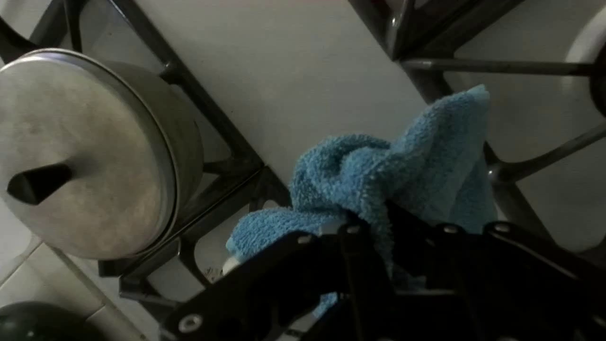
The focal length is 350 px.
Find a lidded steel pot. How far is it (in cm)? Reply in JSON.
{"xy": [90, 142], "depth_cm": 23.8}
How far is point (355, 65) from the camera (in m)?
0.28
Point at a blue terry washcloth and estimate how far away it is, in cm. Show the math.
Pixel: (350, 175)
Endpoints: (345, 136), (393, 269)
Size in the image = sqrt((393 - 345)^2 + (269 - 136)^2) = 141 px
Real size: about 5.9 cm
Distance = focal length * real size / size in the image = 350 * 5.9 / 141 = 14.6 cm
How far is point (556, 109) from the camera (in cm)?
25.1
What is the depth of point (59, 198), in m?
0.26
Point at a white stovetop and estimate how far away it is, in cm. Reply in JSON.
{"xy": [303, 71], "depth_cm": 28.7}
